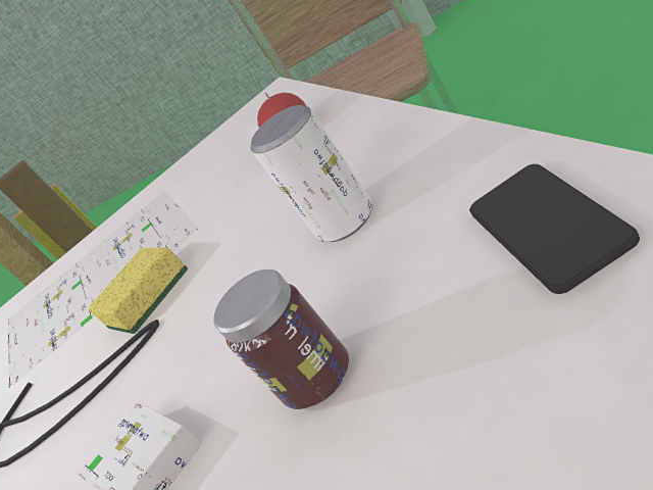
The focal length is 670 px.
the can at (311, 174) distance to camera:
60.5 cm
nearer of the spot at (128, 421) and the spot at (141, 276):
the spot at (128, 421)
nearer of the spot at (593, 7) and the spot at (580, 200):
the spot at (580, 200)
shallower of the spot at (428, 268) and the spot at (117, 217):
the spot at (428, 268)
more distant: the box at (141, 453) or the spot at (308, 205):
the spot at (308, 205)
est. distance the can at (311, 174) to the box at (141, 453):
27.3 cm
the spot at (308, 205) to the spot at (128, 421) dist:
24.5 cm
